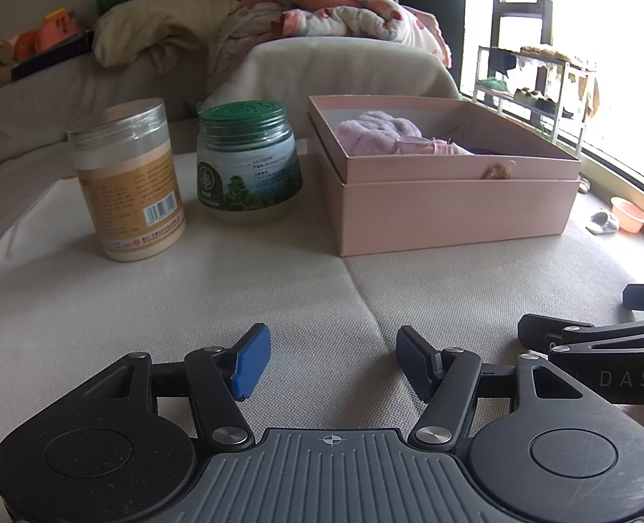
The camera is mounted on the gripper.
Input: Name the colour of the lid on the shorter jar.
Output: Green
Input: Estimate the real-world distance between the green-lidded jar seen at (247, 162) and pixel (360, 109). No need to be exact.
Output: About 182 millimeters.
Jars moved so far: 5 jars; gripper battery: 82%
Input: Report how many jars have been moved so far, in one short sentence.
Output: So far, 5 jars have been moved.
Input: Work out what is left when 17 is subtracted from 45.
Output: It leaves 28
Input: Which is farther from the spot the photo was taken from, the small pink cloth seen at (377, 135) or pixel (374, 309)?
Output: The small pink cloth seen at (377, 135).
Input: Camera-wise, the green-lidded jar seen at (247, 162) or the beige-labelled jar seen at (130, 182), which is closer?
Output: The beige-labelled jar.
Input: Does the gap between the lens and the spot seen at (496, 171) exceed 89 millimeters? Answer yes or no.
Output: Yes.
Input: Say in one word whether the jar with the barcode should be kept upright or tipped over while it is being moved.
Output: Upright
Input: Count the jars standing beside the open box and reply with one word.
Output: Two
